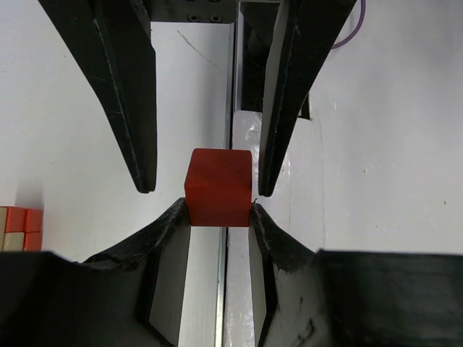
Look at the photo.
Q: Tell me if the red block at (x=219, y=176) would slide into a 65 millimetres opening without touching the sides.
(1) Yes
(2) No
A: 1
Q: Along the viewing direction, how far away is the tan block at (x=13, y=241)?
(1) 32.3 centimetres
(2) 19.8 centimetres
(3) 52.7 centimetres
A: 1
